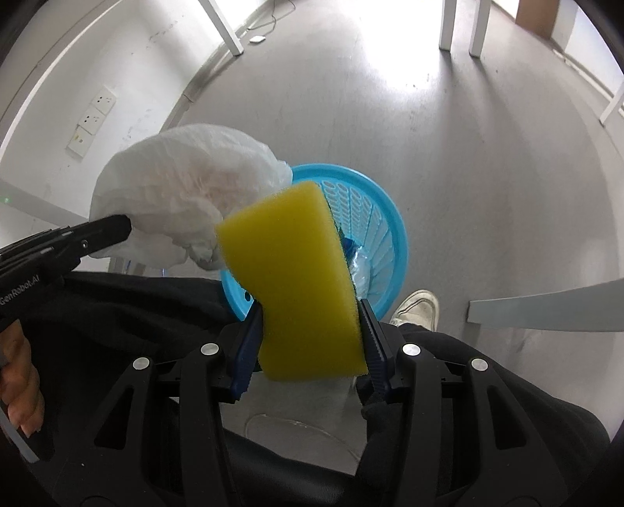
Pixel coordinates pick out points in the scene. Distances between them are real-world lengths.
### Measure how far the spot at pixel (444, 277) and the spot at pixel (371, 355) are from each other. A rough figure will do.
19 inches

### What distance separates the spot at pixel (303, 216) from the camera? A rough figure will do.
4 inches

### I need to know which is nearer the camera, the spot at pixel (444, 277) or the spot at pixel (371, 355).
the spot at pixel (371, 355)

